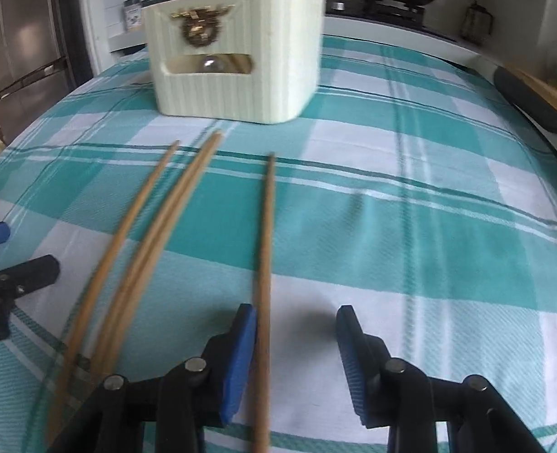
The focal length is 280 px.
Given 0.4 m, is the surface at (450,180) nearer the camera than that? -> Yes.
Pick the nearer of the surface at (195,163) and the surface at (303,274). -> The surface at (303,274).
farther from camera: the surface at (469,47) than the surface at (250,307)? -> Yes.
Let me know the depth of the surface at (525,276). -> Roughly 0.130 m.
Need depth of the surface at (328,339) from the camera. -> Roughly 0.117 m.
